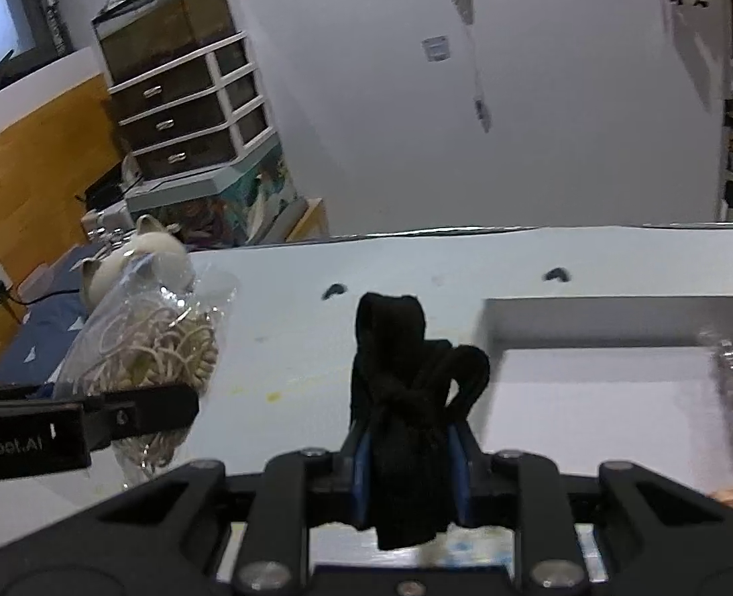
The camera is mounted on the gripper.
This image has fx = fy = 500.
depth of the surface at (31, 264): 113cm
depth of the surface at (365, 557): 32cm
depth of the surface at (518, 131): 110cm
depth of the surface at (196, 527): 7cm
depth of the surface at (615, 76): 93cm
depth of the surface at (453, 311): 51cm
